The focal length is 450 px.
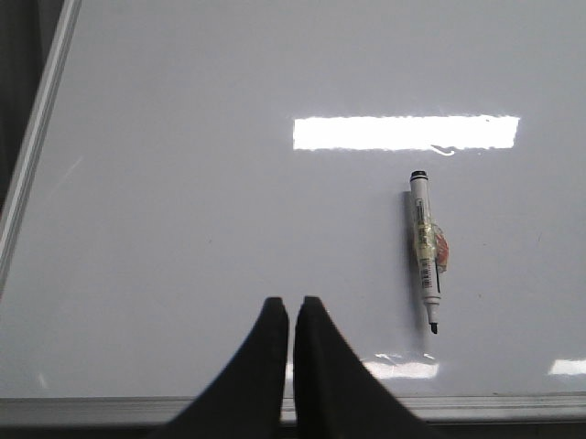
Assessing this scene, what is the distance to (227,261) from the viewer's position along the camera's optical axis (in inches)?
14.70

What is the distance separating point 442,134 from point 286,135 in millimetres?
153

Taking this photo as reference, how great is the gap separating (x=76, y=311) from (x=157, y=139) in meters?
0.164

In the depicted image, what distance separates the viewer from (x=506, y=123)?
1.483 ft

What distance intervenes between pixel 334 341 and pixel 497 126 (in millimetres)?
421

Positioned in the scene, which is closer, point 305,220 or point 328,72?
point 305,220

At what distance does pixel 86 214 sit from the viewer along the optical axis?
38.4 cm

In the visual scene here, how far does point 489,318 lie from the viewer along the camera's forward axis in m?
0.368

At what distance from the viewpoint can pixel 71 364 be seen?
0.332 m

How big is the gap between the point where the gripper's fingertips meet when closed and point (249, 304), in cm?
25.1

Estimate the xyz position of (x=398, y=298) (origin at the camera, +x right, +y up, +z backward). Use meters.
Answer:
(0.086, -0.080, -0.370)

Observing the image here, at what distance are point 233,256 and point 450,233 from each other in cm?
19.0

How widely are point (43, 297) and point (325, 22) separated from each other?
0.386 m

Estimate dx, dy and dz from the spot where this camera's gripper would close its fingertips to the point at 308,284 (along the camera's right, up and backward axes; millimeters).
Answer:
(12, -36, -253)

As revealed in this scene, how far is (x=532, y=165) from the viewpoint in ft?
1.416

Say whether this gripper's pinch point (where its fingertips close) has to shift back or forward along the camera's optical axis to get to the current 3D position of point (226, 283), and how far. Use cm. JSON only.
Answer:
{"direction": "forward", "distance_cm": 24.9}

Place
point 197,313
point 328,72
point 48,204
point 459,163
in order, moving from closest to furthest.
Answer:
point 197,313
point 48,204
point 459,163
point 328,72

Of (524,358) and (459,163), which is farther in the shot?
(459,163)

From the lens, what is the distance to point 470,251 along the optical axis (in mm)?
391

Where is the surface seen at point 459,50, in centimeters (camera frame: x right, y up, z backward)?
(17.9, 16.3, -49.3)

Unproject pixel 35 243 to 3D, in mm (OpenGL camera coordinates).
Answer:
(-209, -34, -370)

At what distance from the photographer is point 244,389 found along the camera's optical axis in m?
0.073

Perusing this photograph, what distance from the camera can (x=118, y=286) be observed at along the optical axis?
358 mm

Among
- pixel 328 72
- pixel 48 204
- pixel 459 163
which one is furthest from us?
pixel 328 72

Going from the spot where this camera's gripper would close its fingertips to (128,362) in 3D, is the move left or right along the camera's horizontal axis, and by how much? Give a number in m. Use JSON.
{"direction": "left", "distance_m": 0.121}

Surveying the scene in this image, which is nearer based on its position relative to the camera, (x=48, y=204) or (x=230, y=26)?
(x=48, y=204)

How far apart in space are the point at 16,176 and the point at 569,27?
23.43 inches
